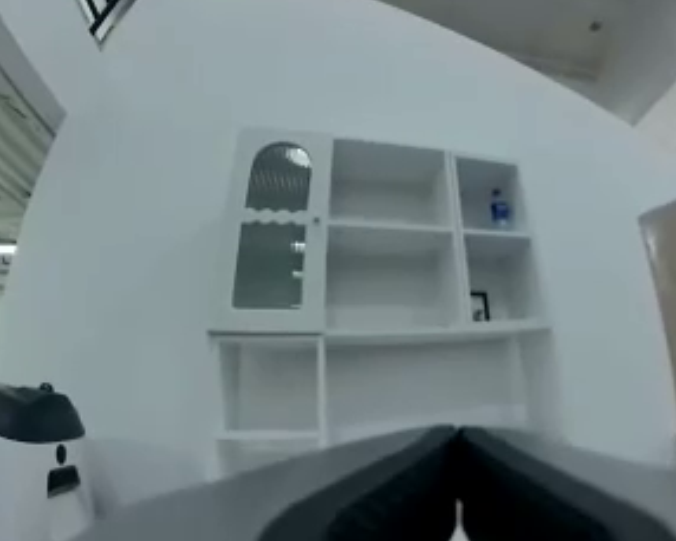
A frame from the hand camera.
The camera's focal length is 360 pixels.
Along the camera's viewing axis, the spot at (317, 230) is 1.05 m out.
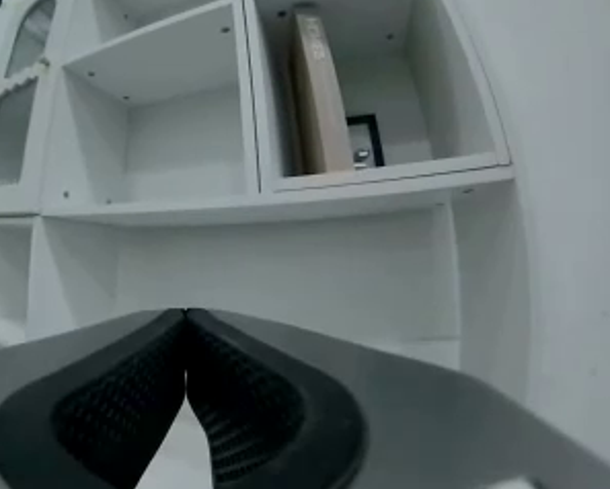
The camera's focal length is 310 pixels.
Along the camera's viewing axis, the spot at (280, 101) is 0.48 m out.
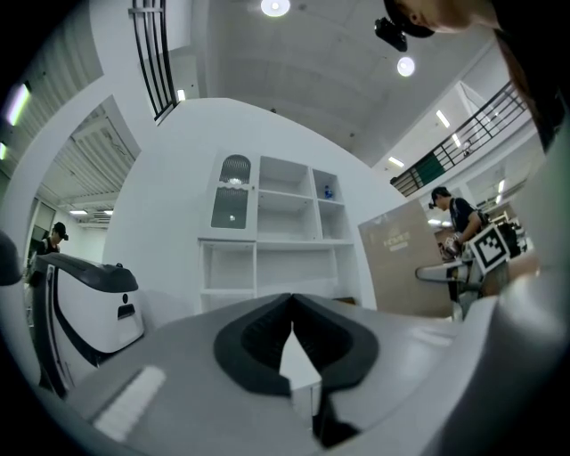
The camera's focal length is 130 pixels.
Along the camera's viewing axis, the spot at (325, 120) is 3.49 m out.
